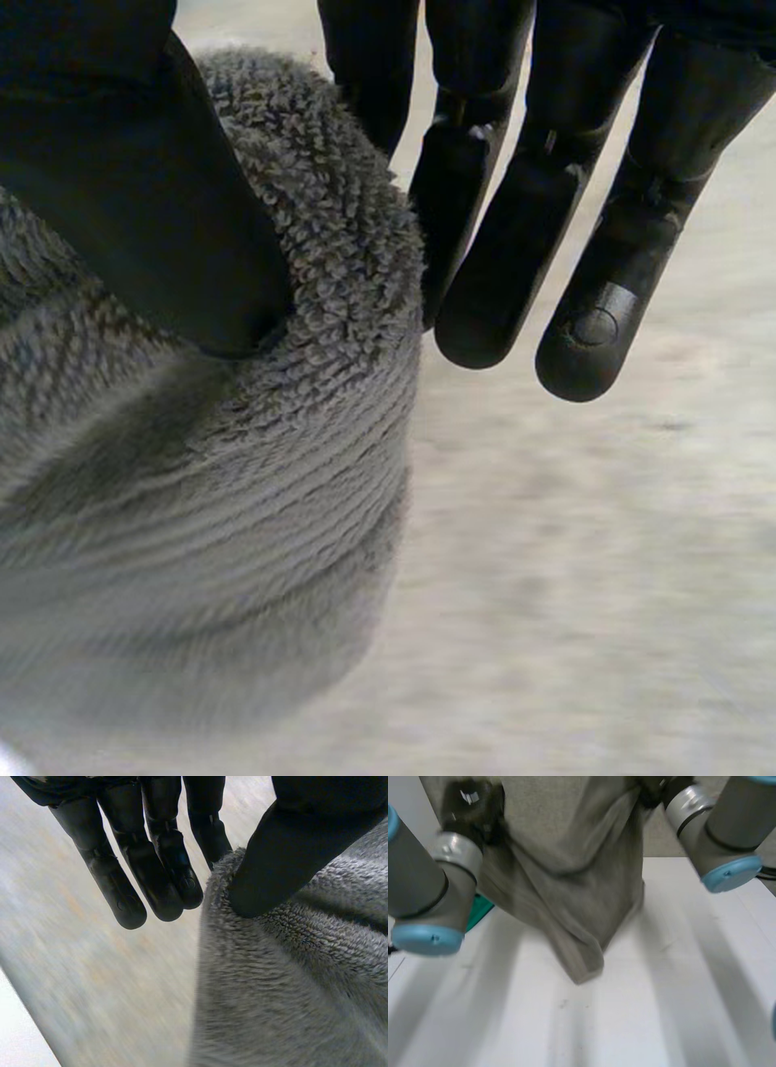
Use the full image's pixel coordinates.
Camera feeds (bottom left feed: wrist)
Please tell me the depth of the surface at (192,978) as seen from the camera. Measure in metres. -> It's about 0.603 m away.
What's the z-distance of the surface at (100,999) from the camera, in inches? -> Somewhere near 23.1 in.
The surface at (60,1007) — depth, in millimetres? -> Somewhere near 579 mm.
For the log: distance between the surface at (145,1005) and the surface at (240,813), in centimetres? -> I get 56.8 cm.
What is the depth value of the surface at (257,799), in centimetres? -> Roughly 66.5 cm from the viewpoint.
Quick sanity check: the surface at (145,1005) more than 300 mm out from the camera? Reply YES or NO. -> YES.
